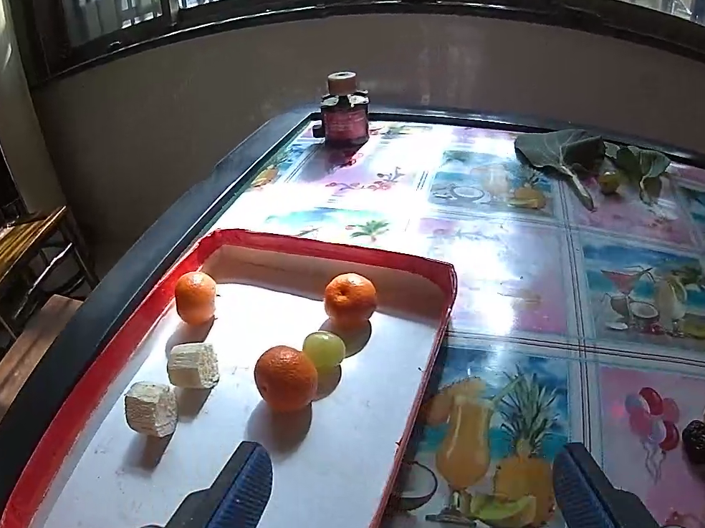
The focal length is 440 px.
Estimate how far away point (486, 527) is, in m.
0.204
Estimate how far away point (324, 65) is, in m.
1.102
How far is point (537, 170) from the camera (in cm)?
46.0
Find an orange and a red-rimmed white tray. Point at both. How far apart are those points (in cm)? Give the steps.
Orange: at (283, 373), depth: about 22.9 cm
Red-rimmed white tray: at (96, 479), depth: about 20.8 cm
Difference across the image: about 14.2 cm
Depth difference = 22.9 - 20.8 = 2.1 cm
Distance = sqrt(difference across the image^2 + depth difference^2) = sqrt(14.2^2 + 2.1^2) = 14.4 cm
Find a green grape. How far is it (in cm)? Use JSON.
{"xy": [323, 347], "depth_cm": 25.7}
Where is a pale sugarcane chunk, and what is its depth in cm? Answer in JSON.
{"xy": [152, 406], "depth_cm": 21.5}
